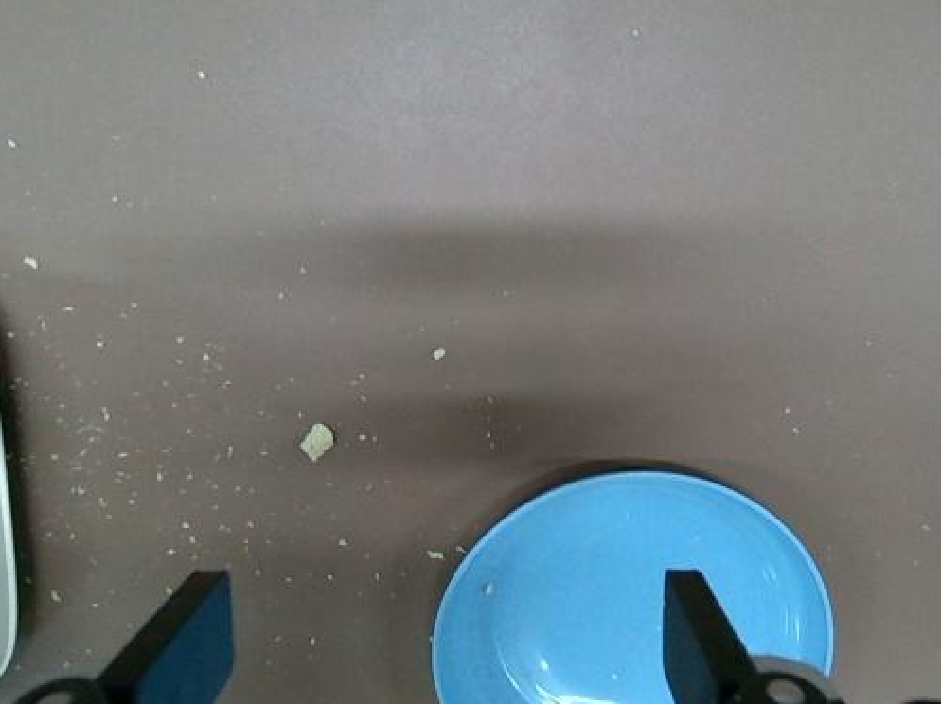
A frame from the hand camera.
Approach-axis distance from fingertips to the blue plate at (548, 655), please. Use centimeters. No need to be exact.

21 cm.

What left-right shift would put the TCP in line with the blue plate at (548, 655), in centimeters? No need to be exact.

4 cm right.

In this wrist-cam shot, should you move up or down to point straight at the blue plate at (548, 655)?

Down.

